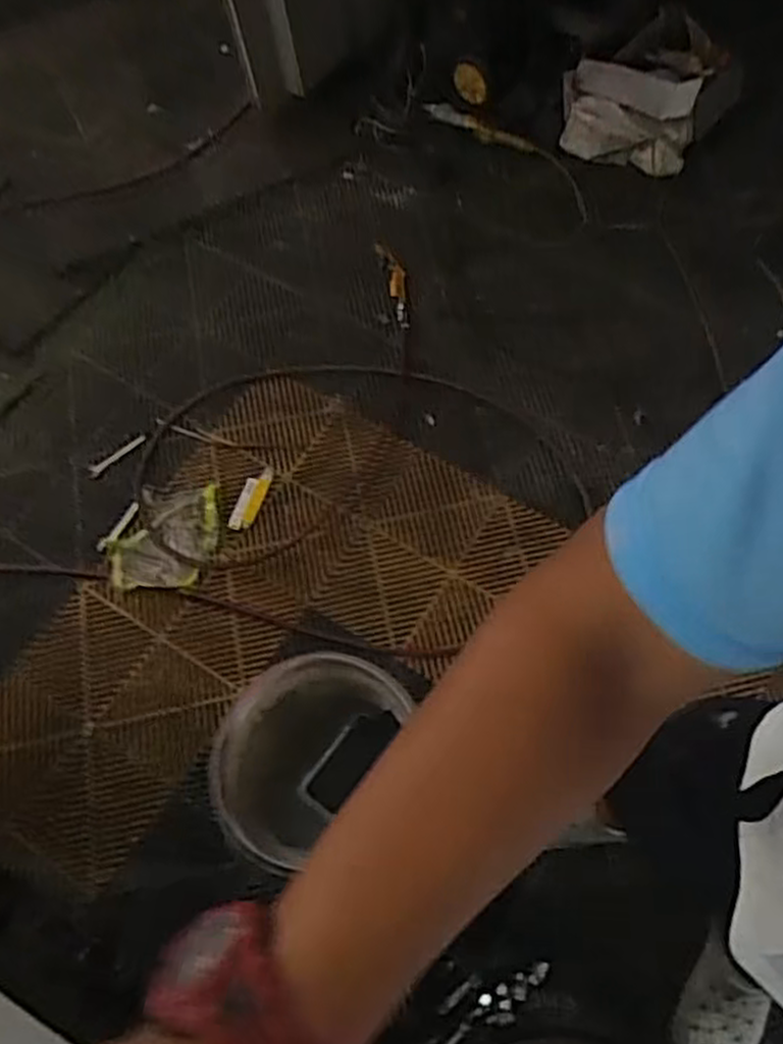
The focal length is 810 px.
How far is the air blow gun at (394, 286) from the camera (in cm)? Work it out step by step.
Edges: (379, 242), (403, 330)
Real size ≈ 20.3 cm
Size in pixels = √((403 − 379)² + (330 − 242)²) = 91 px
Distance from the camera = focal length × real size ÷ size in pixels = 810 × 20.3 ÷ 91 = 180.7 cm
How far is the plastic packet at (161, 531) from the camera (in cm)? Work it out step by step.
Edges: (107, 546), (218, 546)
Real size ≈ 21.5 cm
Size in pixels = 218 − 107 = 111 px
Distance from the camera = focal length × real size ÷ size in pixels = 810 × 21.5 ÷ 111 = 156.9 cm
